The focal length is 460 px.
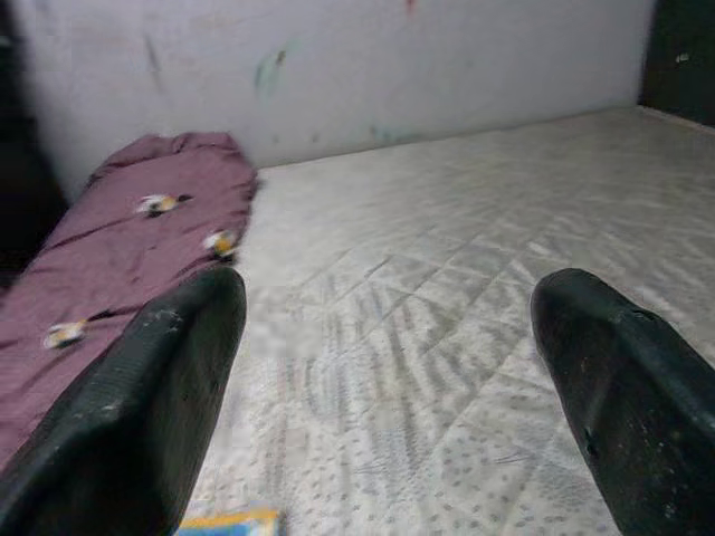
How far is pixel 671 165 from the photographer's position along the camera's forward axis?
3.383 feet

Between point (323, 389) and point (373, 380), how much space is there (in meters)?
0.067

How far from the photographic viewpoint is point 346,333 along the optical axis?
68.7 cm

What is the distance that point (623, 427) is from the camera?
0.069 metres

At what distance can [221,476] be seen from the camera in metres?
0.508

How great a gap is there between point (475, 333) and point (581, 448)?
583mm

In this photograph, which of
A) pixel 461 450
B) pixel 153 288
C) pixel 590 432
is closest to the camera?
pixel 590 432

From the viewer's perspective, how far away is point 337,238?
948 millimetres

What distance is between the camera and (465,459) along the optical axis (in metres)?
0.484

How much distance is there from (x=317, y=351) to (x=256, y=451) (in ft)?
0.563

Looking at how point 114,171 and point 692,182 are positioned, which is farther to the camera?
point 114,171

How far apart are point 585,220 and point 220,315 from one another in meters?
0.920

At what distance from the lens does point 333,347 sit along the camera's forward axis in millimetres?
663

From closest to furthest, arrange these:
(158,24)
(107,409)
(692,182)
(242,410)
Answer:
(107,409), (242,410), (692,182), (158,24)

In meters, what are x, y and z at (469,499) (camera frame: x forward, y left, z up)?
(0.447, -0.108, -0.227)

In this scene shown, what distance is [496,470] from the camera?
1.536 feet

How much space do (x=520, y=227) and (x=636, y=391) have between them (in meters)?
0.871

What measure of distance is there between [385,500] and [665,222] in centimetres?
72.5

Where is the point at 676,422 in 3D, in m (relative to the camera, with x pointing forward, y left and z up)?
(0.059, -0.041, -0.020)

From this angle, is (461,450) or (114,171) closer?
(461,450)

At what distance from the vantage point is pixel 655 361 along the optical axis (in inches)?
2.50

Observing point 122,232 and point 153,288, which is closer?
point 153,288

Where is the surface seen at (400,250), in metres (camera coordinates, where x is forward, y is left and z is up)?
(0.873, -0.078, 0.033)
